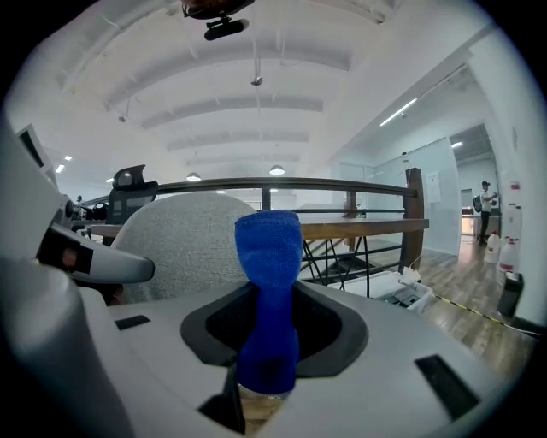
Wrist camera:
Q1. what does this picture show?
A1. a wide-angle view from a robot's camera of a blue cloth up close, with an office-like room behind it.

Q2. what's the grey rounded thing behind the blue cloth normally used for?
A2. it looks like a chair, which is for sitting on.

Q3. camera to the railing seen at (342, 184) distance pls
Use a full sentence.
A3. Looking through the camera, the railing seen at (342, 184) is about 0.88 m away.

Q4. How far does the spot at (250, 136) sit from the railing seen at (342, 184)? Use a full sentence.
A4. The distance separating the railing seen at (342, 184) and the spot at (250, 136) is roughly 4.23 m.

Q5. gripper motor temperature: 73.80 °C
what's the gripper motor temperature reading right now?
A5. the gripper motor is reading 73.80 °c.

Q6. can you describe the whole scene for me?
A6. it's a fisheye view of a bright indoor space with a white ceiling, wood-look flooring and a dark railing across the middle. a rolled or bunched blue cloth is right in front of the camera, with a grey chair and a wooden tabletop behind it. on the right there's a doorway with a person standing in the distance.

